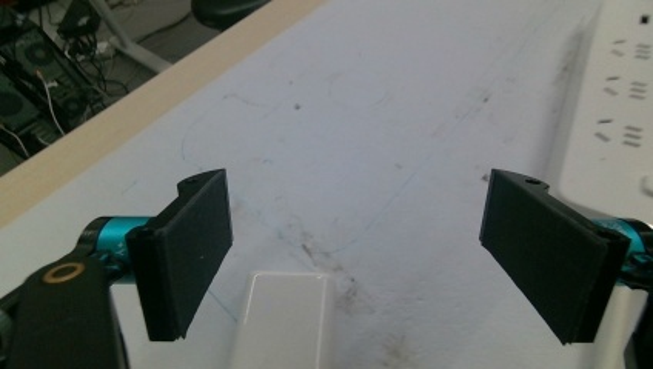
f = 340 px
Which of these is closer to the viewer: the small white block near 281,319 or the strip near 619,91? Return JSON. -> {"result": "small white block"}
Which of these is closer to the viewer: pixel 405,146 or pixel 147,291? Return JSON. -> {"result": "pixel 147,291"}
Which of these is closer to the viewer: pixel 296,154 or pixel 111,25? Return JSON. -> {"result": "pixel 296,154"}
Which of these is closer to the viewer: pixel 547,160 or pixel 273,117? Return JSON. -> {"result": "pixel 547,160"}
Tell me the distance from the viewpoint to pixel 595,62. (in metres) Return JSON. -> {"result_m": 0.228}
